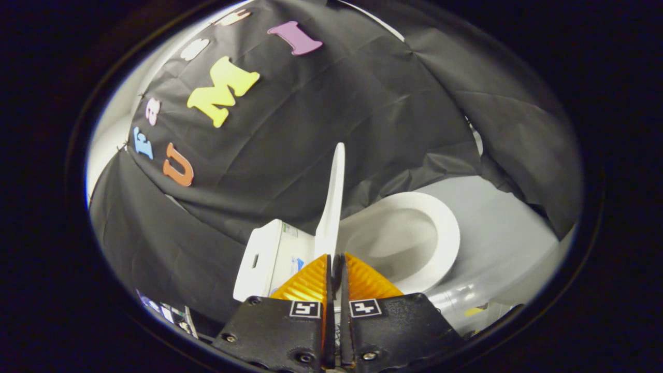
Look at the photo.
What's the camera's distance to the point at (x=462, y=162) in m?
Answer: approximately 0.758 m
Looking at this photo, what's the depth of the point at (x=238, y=185) in m?
Answer: approximately 0.970 m
At what distance from the camera does the point at (x=238, y=100) appear in m?
Answer: approximately 0.618 m
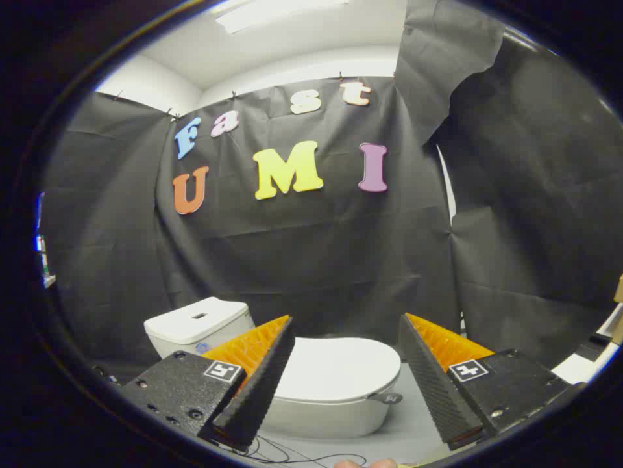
What's the camera's distance to the point at (x=421, y=229) in m?
Answer: approximately 0.933 m
Looking at this photo, what's the depth of the point at (x=320, y=229) in m?
Answer: approximately 1.111 m
At what distance from the camera does the point at (x=184, y=318) appear in m?
Answer: approximately 0.489 m
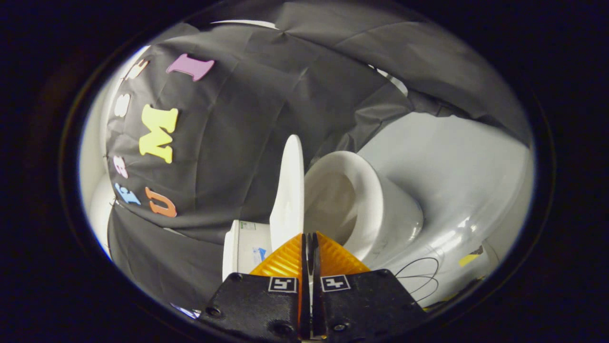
What's the camera's distance to the point at (x=242, y=219) in m?
Answer: approximately 1.163 m
Looking at this photo, what's the depth of the black cloth wall seen at (x=247, y=105) in m?
Answer: approximately 0.719 m
At what distance from the camera does the white tank seen at (x=247, y=248) appear in m?
Answer: approximately 0.435 m
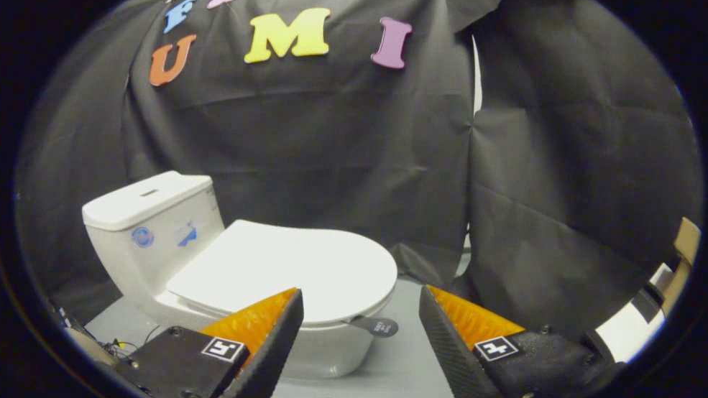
What's the camera's distance to the toilet lid seen at (x=290, y=269) in m?
Answer: approximately 0.446 m
Looking at this photo, what's the depth of the point at (x=392, y=140) in m?
Answer: approximately 1.000 m
At what distance from the camera does the point at (x=264, y=247) appear in m?
Answer: approximately 0.529 m
